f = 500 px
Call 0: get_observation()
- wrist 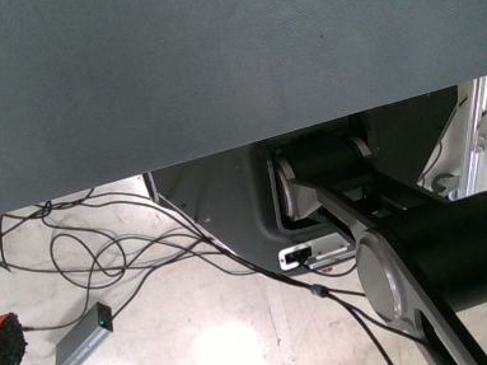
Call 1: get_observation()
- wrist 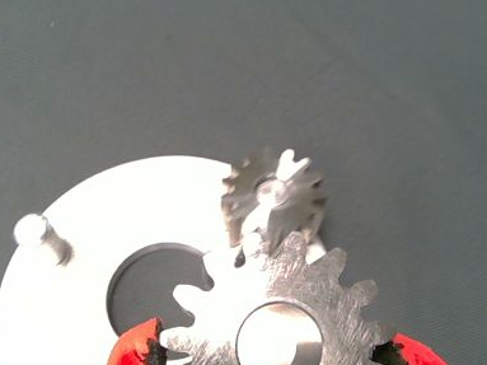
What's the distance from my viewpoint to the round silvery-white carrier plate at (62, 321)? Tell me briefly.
Looks like 18.2 centimeters.
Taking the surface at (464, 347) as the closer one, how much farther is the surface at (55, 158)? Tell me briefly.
3.2 centimeters more distance.
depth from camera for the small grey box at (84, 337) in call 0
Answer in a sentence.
It's roughly 127.5 centimeters from the lens.
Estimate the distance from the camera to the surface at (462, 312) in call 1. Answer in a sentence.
It's about 20.2 centimeters away.
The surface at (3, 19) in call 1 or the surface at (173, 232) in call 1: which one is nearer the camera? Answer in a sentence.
I'd say the surface at (173, 232) in call 1.
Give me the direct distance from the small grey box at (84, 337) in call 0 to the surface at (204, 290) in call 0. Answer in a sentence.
The distance is about 34.8 centimeters.
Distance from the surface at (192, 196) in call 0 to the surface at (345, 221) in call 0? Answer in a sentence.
It comes to 31.3 centimeters.
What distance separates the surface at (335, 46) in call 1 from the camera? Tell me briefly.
Roughly 27.1 centimeters from the viewpoint.
